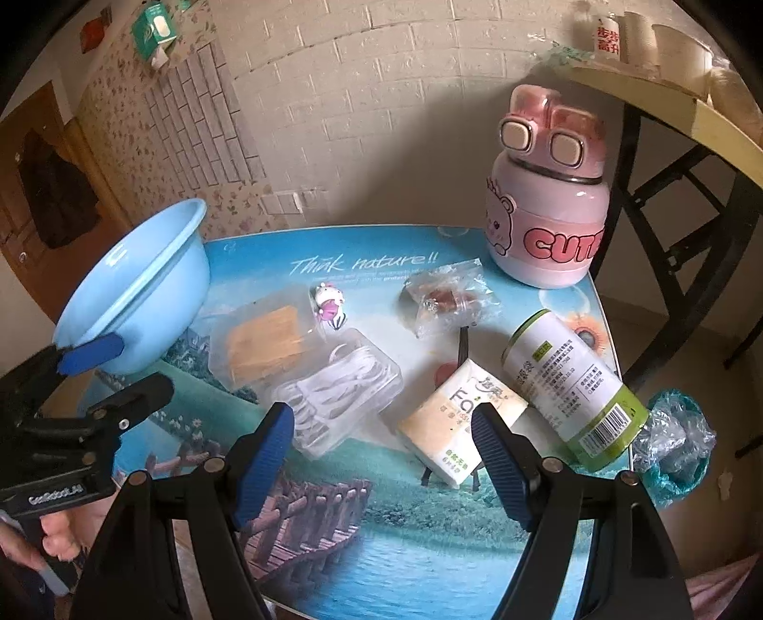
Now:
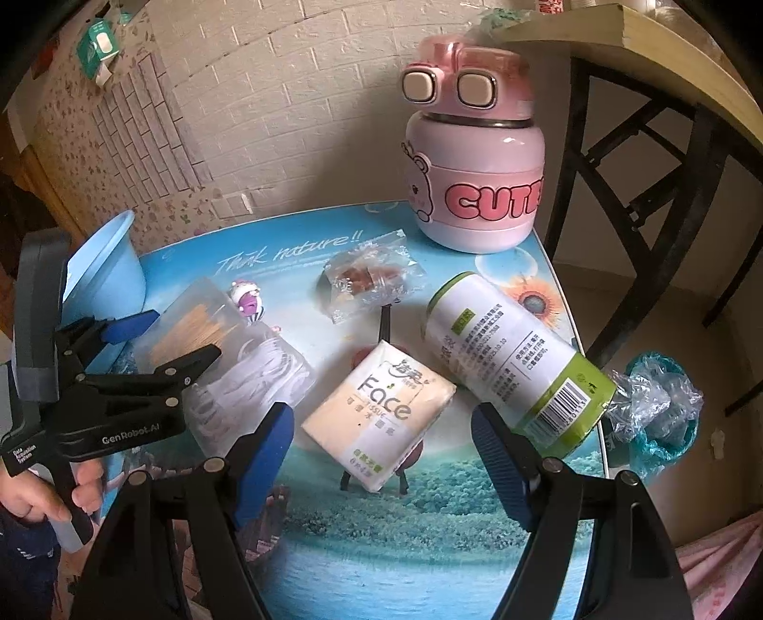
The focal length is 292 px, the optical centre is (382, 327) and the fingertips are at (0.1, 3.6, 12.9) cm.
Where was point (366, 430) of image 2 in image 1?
[457, 434]
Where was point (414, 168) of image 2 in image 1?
[499, 206]
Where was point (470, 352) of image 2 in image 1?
[545, 376]
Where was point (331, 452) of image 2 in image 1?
[426, 451]
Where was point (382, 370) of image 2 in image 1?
[470, 385]
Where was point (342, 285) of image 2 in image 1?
[429, 305]
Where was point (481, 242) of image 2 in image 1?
[547, 279]
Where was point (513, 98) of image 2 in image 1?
[592, 159]
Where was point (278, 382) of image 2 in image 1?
[373, 387]
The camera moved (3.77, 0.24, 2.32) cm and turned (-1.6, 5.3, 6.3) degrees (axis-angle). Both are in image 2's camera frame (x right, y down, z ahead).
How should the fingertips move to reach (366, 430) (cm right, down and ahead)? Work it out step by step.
In image 1: (457, 434)
Lens distortion: too large to triangulate
Estimated depth ≈ 12.1 cm
Right of the camera ≈ -0.7 cm
Down from the camera ≈ 4.5 cm
Offset = (right, down, depth) - fingertips = (-0.7, 4.5, 12.1) - (0.1, 3.6, 12.9) = (-0.8, 0.9, -0.8) cm
Would closing now pinch that exact spot? yes
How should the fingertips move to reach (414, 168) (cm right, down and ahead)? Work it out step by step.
In image 1: (499, 206)
Lens distortion: too large to triangulate
Estimated depth ≈ 17.7 cm
Right of the camera ≈ 2.2 cm
Down from the camera ≈ -10.8 cm
Offset = (right, down, depth) - fingertips = (2.2, -10.8, 17.7) - (0.1, 3.6, 12.9) = (2.1, -14.4, 4.8) cm
Would closing now pinch that exact spot? no
